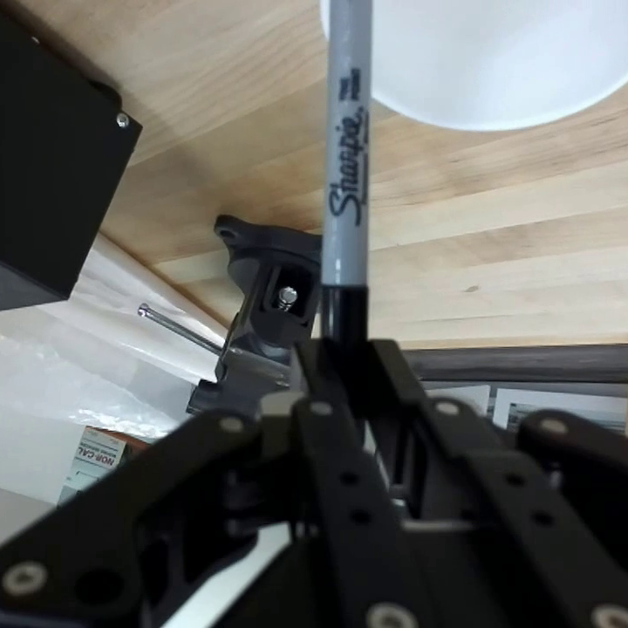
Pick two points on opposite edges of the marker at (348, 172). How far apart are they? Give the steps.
Real span ≈ 1.0 cm
Endpoints: (326, 172), (368, 173)
Span in pixels = √((368 - 326)² + (173 - 172)²) = 42 px
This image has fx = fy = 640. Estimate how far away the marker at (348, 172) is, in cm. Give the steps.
Distance = focal length · real span / span in pixels = 640 · 1.0 / 42 = 15.2 cm
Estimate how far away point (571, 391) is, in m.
2.767
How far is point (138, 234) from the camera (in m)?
0.630
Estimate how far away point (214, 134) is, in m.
0.441
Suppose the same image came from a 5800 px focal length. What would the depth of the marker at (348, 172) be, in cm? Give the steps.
Distance = focal length · real span / span in pixels = 5800 · 1.0 / 42 = 138.1 cm
